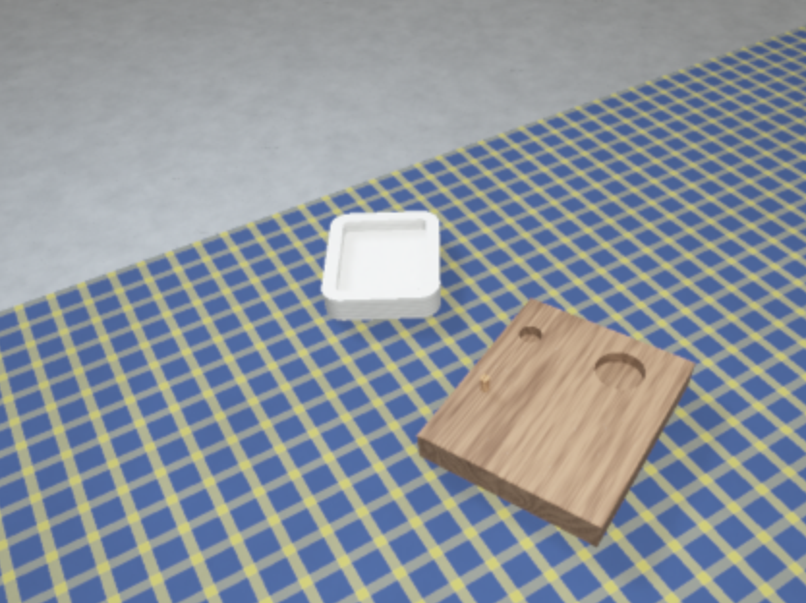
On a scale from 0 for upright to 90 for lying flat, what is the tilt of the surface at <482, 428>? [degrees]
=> 90
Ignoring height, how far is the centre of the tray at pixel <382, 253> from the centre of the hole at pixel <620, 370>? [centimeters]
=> 16
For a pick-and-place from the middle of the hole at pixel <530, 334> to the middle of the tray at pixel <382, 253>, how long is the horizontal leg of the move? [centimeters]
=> 11
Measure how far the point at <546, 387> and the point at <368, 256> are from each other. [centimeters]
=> 15
